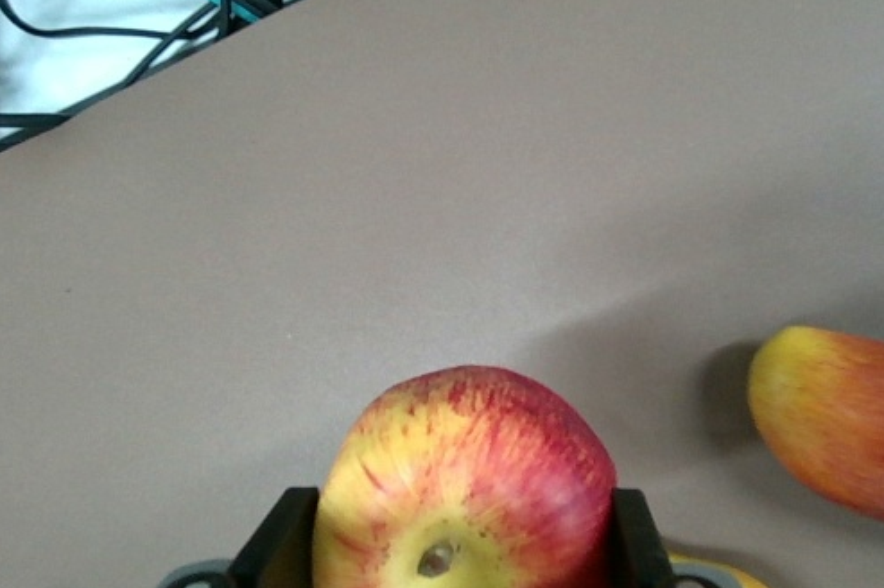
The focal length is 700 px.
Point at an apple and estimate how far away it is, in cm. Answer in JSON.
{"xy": [467, 531], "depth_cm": 13.6}
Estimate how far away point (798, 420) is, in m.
0.243
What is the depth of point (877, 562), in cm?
27.8
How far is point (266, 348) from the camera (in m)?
0.326
